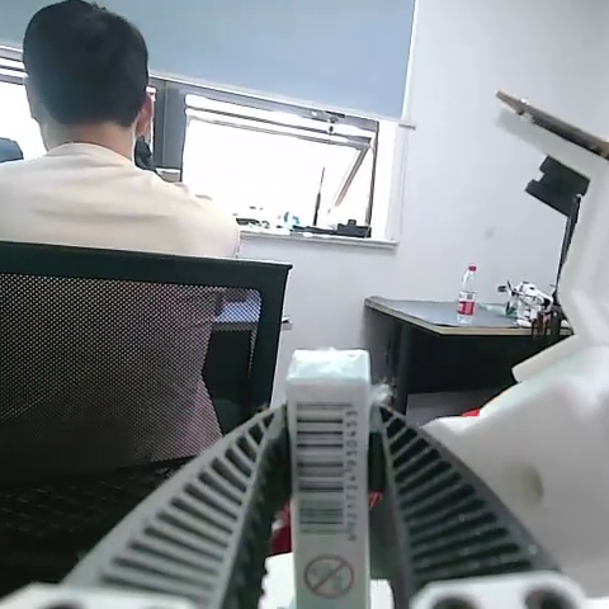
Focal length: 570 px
Lengthwise, the barcode comes in at around 2.8 cm.
